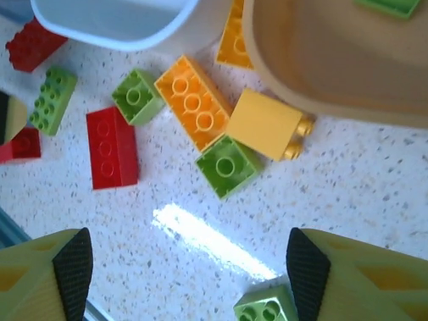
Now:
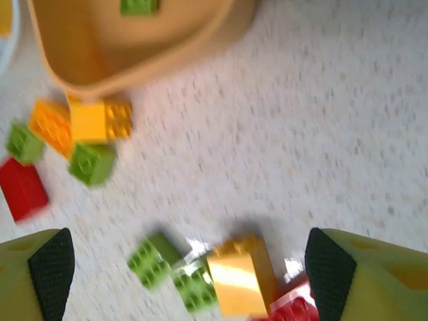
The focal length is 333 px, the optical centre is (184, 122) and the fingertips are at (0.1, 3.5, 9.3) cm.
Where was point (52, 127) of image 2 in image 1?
[193, 99]
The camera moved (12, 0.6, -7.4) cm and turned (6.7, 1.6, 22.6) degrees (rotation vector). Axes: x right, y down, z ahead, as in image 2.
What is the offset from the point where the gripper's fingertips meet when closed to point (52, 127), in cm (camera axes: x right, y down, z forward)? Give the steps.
Same point in image 1: (193, 99)
Lens distortion: small
With the camera's turn undone = (193, 99) rotated by (-6.7, -1.6, -22.6) degrees = (182, 137)
Parallax in x = 182 - 52 = 130 px
Pixels from centre = 182 - 184 = -2 px
Depth = (focal length · move right - pixels from centre · move ahead) / parallax = (333 · 12 - (-2) · (-7.4)) / 130 = (3996 - 14.8) / 130 = 3981.2 / 130 = 30.6 cm
Right of the camera = (x - centre x) · depth / focal length = (52 - 184) · 30.6 / 333 = -12.1 cm
Down from the camera = (y - centre y) · depth / focal length = (127 - 122) · 30.6 / 333 = 0.5 cm
From the fingertips = (right, down, depth) - fingertips = (-12.1, 0.5, 30.6) - (0.1, 3.5, 9.3) = (-12.2, -3.0, 21.3) cm
Would the fingertips close on that exact spot? no
